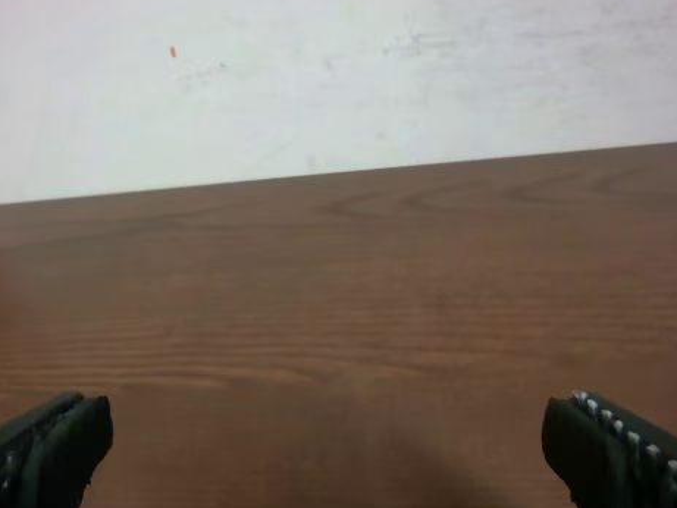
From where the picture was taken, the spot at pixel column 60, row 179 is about 639 mm away.
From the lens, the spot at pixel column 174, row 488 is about 269 mm away.
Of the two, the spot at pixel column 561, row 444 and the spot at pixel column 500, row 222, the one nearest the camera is the spot at pixel column 561, row 444.
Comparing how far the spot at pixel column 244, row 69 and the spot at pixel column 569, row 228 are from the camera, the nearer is the spot at pixel column 569, row 228.
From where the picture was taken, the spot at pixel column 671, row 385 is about 292 mm away.
